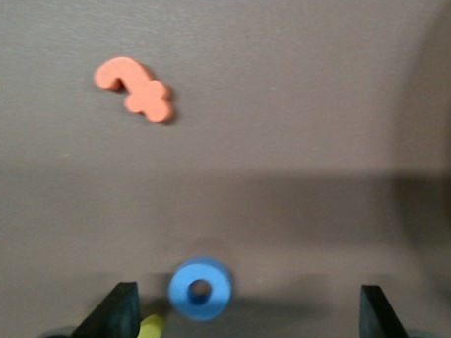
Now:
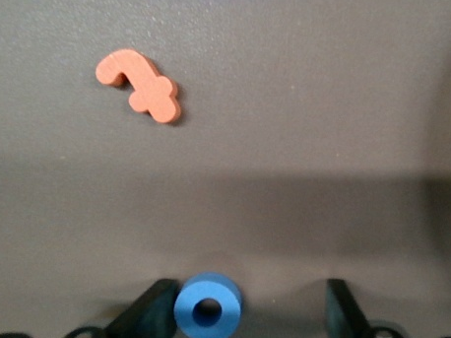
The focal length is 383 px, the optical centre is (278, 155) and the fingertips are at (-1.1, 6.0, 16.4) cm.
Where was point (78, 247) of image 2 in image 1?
[80, 236]
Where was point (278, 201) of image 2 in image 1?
[262, 193]
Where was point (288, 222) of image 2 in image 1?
[271, 212]
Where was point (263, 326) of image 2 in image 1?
[251, 304]
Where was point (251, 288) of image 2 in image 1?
[240, 269]
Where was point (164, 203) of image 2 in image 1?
[159, 195]
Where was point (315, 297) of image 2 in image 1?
[299, 279]
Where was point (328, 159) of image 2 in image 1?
[306, 152]
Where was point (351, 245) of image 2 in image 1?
[330, 236]
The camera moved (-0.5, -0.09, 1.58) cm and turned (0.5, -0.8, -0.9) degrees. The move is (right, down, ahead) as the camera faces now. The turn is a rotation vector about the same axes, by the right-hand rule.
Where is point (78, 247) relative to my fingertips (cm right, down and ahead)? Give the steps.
Same point in image 1: (80, 236)
Lens distortion: small
Without the rotation = (80, 236) rotated by (-0.5, 0.8, 0.9) degrees = (85, 236)
Disparity in y = 236 − 247 = -11 px
Pixels from centre = 236 − 155 = 81 px
Depth = (focal length × move down − pixels from centre × move ahead) / disparity = (383 × (-0.09) − 81 × 1.58) / (-11) = (-34.47 − 127.98) / (-11) = -162.45 / (-11) = 14.8 cm
Right of the camera = (x − centre x) × depth / focal length = (78 − 278) × 14.8 / 383 = -7.7 cm
Down from the camera = (y − centre y) × depth / focal length = (247 − 155) × 14.8 / 383 = 3.6 cm
Offset = (right, down, depth) − fingertips = (-7.7, 3.6, 14.8) − (-1.1, 6.0, 16.4) = (-6.6, -2.4, -1.6) cm
Between the fingers? no
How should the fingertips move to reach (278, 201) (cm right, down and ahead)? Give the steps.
Same point in image 1: (262, 193)
Lens distortion: small, but there's too little parallax to triangulate reliably
Estimated depth ≈ 14.6 cm
Right of the camera = (x − centre x) × depth / focal length = (278 − 278) × 14.6 / 383 = 0.0 cm
Down from the camera = (y − centre y) × depth / focal length = (201 − 155) × 14.6 / 383 = 1.8 cm
Offset = (right, down, depth) − fingertips = (0.0, 1.8, 14.6) − (-1.1, 6.0, 16.4) = (1.1, -4.2, -1.8) cm
Between the fingers? no
